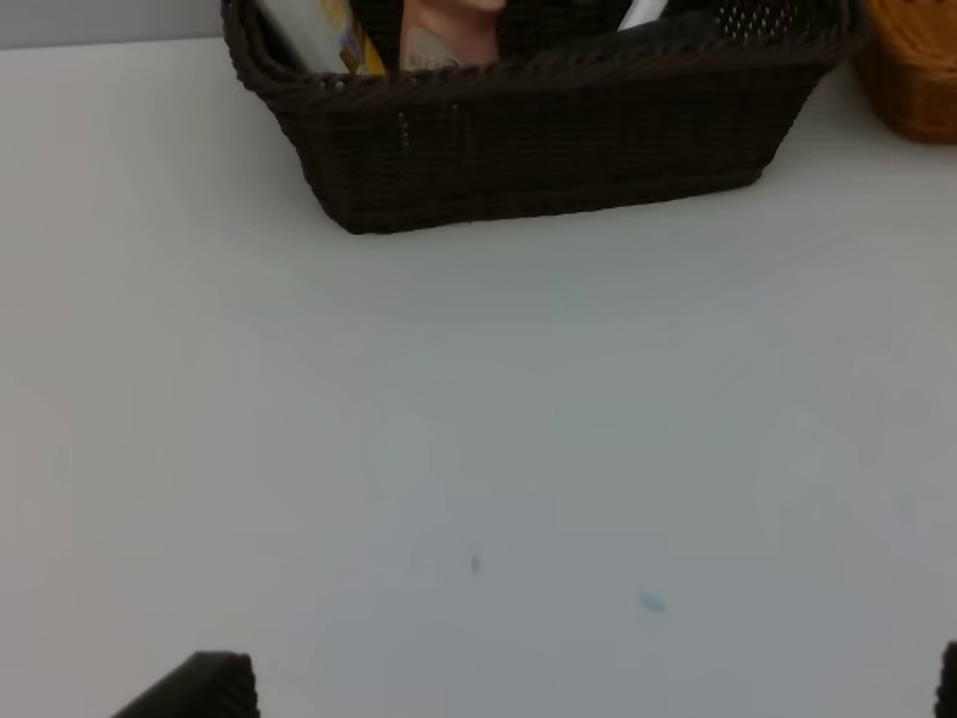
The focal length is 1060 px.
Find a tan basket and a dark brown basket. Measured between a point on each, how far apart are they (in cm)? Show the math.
Tan basket: at (952, 70), depth: about 44.0 cm
Dark brown basket: at (519, 138), depth: about 39.3 cm
Offset in the image plane: about 18.1 cm
Depth offset = 44.0 - 39.3 = 4.7 cm
Total distance = sqrt(offset in the image plane^2 + depth offset^2) = sqrt(18.1^2 + 4.7^2) = 18.7 cm
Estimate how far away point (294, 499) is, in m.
0.345
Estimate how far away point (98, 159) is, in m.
0.451
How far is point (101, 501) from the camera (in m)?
0.340
